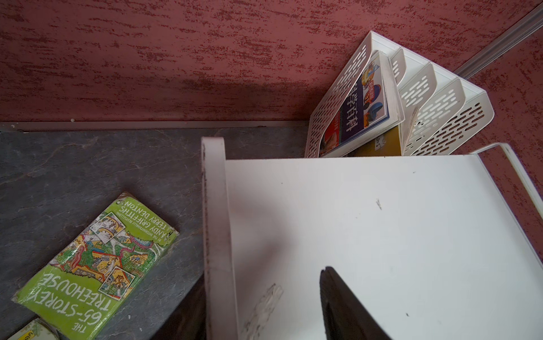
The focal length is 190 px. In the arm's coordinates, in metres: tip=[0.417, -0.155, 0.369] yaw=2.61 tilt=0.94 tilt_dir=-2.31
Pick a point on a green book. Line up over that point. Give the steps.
Green book: pixel (76, 293)
Where the gripper would land: (264, 276)
Error right in the picture ≈ -0.231 m
Error up in the picture ≈ -0.034 m
Picture right, in the arm's axes = (cos(yaw), sin(yaw)) = (cos(2.61), sin(2.61)) = (-0.862, 0.507)
Picture up, in the arm's axes = (-sin(yaw), cos(yaw)) = (-0.507, -0.862)
Move = error right * picture right + error up * picture up = -0.231 * (-0.862, 0.507) + (-0.034) * (-0.507, -0.862) = (0.216, -0.088) m
Target = tip + move = (0.417, -0.155) + (0.216, -0.088) = (0.633, -0.243) m
Length of the move = sqrt(0.216^2 + (-0.088)^2) = 0.233 m
Already lined up (within 0.02 m)? 0.233 >= 0.02, so no
